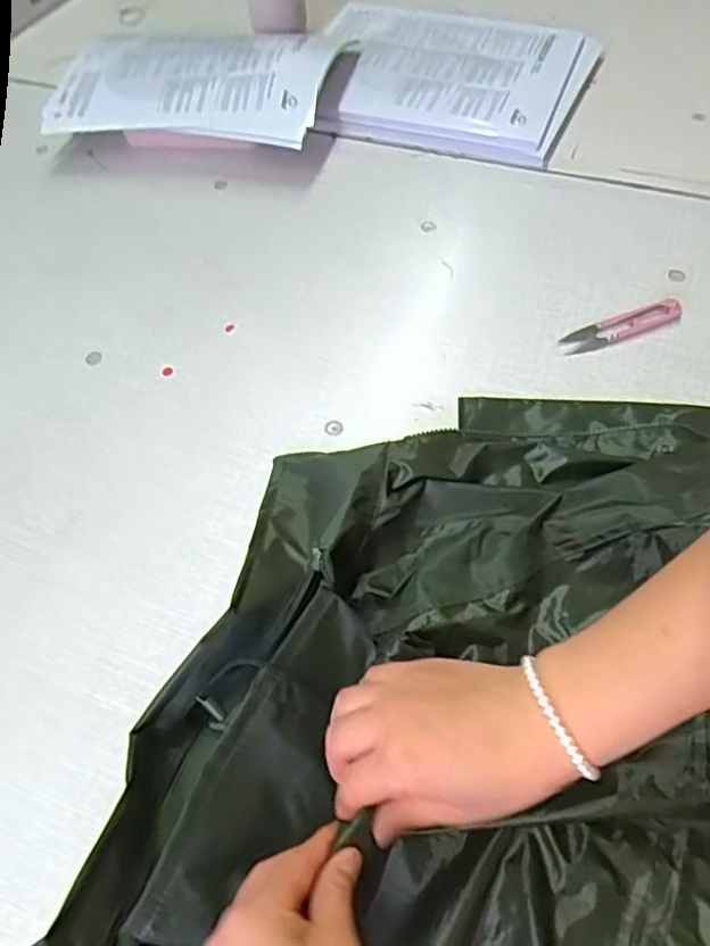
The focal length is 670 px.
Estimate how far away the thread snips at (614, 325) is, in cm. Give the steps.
Endpoints: (563, 348), (682, 307)
Actual size ≈ 10.2 cm
Size in pixels = √((682 - 563)² + (348 - 307)²) = 126 px
Depth = focal length × actual size / size in pixels = 670 × 10.2 / 126 = 54.2 cm
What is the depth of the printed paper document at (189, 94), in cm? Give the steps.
Endpoints: (60, 80), (318, 96)
Actual size ≈ 28.3 cm
Size in pixels = √((318 - 60)² + (96 - 80)²) = 258 px
Depth = focal length × actual size / size in pixels = 670 × 28.3 / 258 = 73.5 cm
